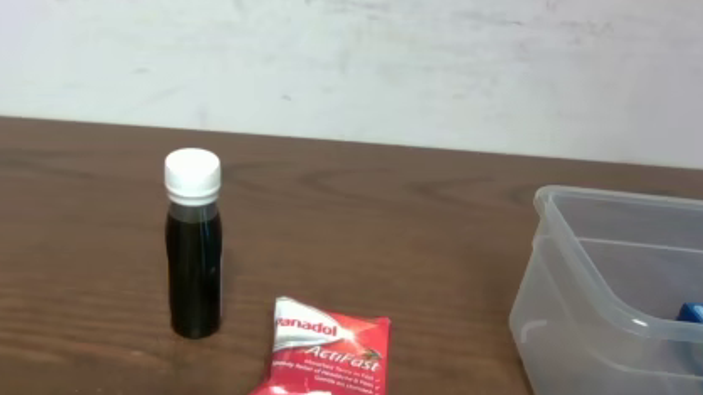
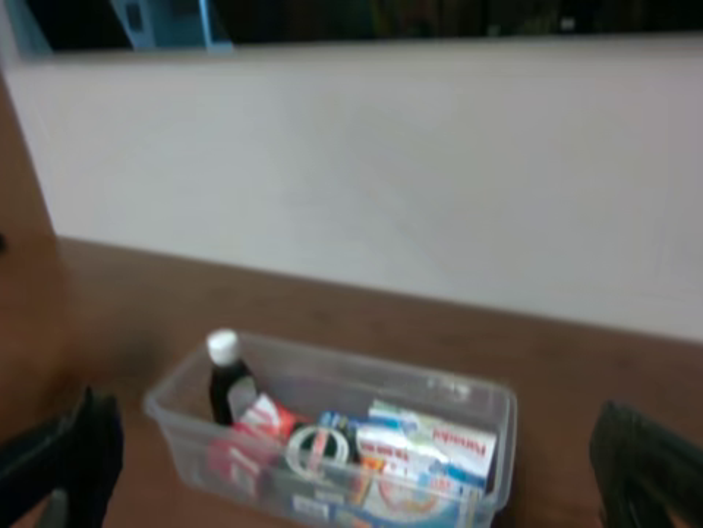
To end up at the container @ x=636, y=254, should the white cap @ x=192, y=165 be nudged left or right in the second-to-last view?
right
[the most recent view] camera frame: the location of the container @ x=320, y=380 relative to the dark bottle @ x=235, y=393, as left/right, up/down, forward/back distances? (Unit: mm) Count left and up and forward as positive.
(-87, 12, 9)
